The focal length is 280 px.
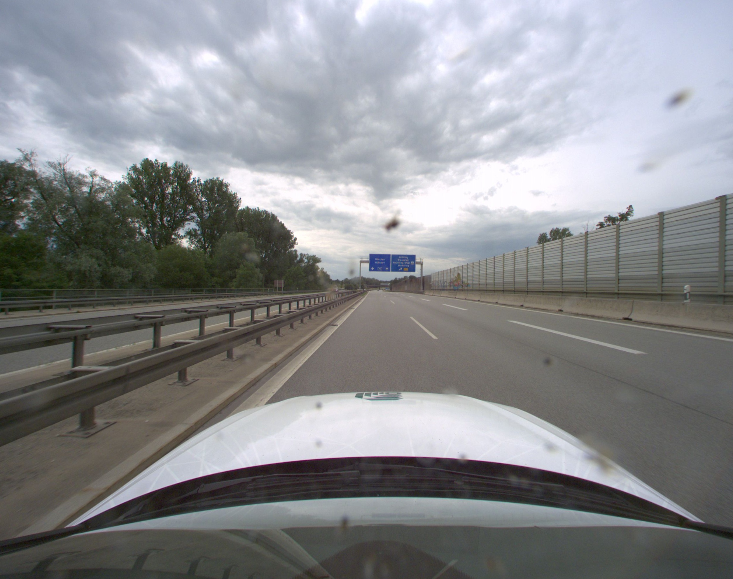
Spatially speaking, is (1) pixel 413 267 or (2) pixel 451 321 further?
(1) pixel 413 267

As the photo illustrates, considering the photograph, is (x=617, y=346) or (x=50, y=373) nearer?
(x=50, y=373)

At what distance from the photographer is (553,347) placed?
681cm

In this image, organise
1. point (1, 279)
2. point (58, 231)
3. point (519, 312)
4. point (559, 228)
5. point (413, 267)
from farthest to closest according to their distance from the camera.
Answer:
point (559, 228) > point (413, 267) > point (58, 231) > point (1, 279) > point (519, 312)

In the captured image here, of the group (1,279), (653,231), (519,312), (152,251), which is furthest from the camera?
(152,251)

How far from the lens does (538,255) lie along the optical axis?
1971 cm

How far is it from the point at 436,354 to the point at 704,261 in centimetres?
1103

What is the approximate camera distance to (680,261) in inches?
408

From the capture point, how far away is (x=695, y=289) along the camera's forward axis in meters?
9.84

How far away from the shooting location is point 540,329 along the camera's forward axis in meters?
9.64

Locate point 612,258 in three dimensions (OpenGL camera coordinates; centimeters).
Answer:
(1202, 151, -1344)

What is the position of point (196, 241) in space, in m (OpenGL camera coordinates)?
(-44.89, 12.61, -76.18)

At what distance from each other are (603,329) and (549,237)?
82.3 m

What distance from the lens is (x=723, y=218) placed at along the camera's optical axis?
29.5 feet

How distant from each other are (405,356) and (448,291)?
34.3 metres

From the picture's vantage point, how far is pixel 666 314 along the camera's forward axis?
9.56 m

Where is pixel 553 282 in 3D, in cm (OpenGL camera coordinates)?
(1218, 44, -1799)

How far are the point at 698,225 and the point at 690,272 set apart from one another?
1.66m

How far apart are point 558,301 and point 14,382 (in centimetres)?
1914

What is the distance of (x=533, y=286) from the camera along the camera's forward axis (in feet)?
66.4

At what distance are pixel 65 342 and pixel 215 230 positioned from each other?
280 ft

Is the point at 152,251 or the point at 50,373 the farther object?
the point at 152,251

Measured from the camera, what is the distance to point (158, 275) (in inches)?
2053
